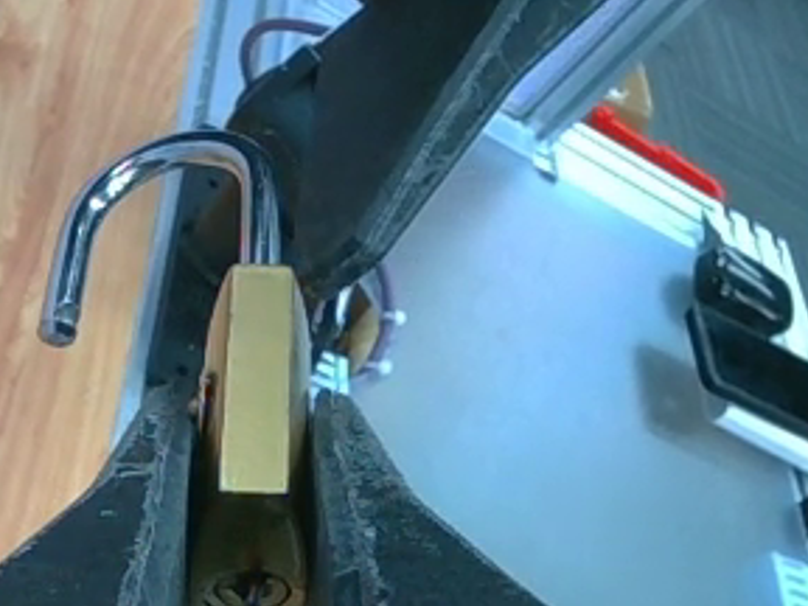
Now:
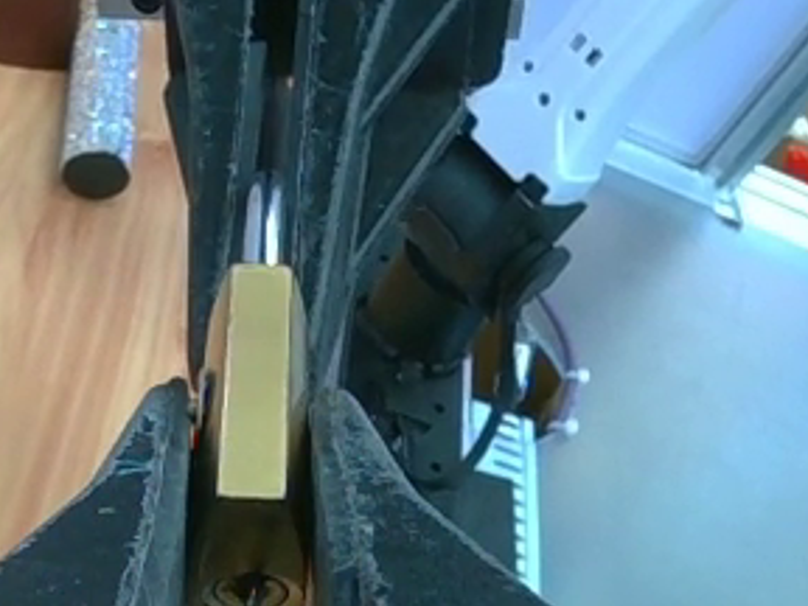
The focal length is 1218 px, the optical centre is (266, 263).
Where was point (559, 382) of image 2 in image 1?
[376, 322]
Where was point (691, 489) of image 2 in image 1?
[492, 434]
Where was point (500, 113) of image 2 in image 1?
hidden
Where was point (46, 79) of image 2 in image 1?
out of view
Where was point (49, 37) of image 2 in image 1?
out of view
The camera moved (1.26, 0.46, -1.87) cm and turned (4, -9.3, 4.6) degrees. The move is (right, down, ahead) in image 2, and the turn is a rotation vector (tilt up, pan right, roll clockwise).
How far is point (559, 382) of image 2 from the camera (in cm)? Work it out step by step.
Match in image 1: (376, 322)
Lens distortion: small
With the camera's turn undone = (376, 322) rotated by (-4, 9.3, -4.6) degrees = (589, 393)
Shift in x = 589 - 559 = 30 px
Pixels from centre = 589 - 266 = 323 px
Depth = (focal length * move right - pixels from centre * move ahead) / shift = (1218 * 1.26 - 323 * (-1.87)) / 30 = (1534.68 - (-604.01)) / 30 = 2138.69 / 30 = 71.3 cm
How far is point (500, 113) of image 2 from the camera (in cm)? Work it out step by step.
Match in image 1: hidden, so can't triangulate
Depth by eye ~ 57.8 cm
